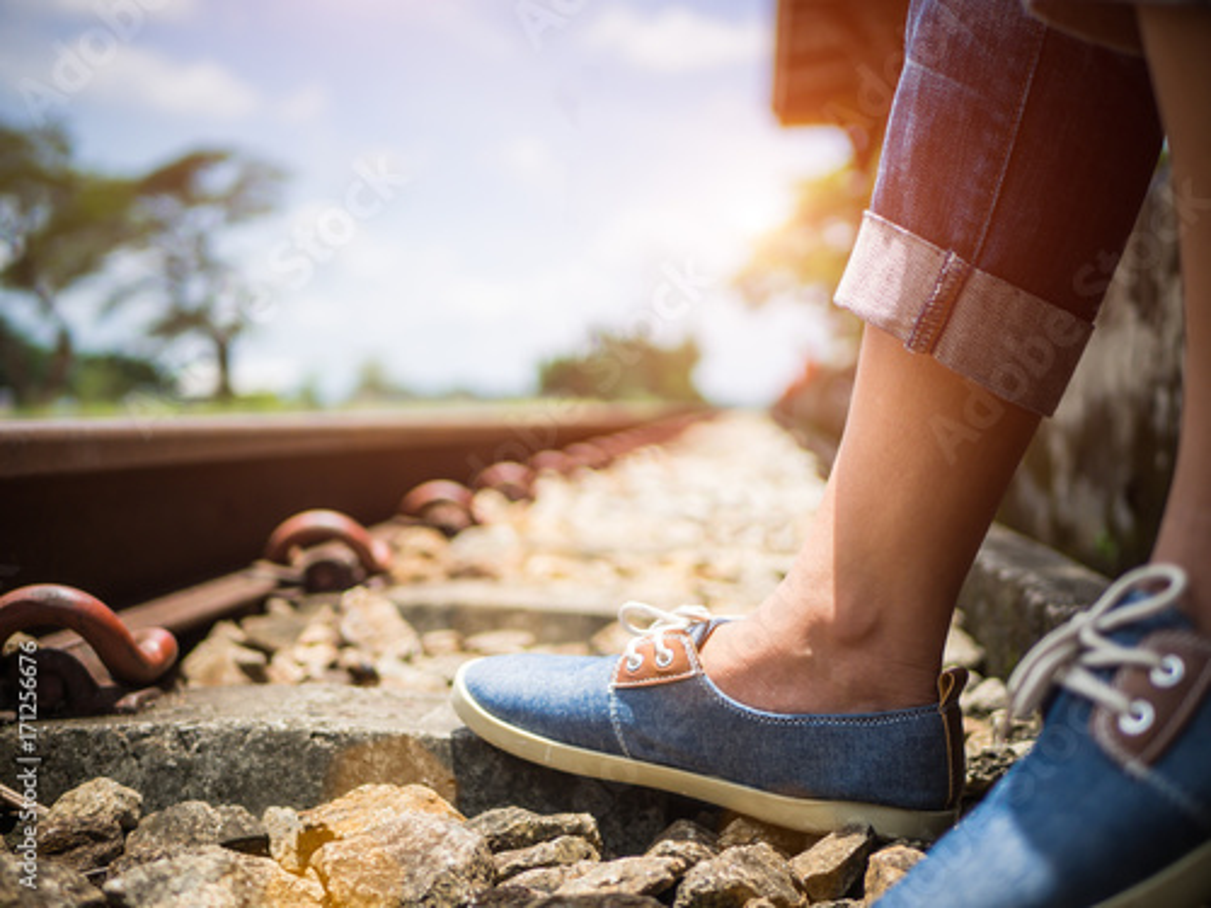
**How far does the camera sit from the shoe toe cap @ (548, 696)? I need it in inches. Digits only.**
23.0

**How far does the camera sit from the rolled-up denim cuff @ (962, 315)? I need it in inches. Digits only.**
20.0

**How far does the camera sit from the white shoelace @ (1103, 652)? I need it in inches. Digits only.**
16.3

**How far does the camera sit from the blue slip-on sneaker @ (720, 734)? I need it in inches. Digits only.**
22.0

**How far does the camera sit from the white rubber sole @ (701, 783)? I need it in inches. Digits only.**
22.3

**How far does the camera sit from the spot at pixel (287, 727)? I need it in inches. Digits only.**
23.8

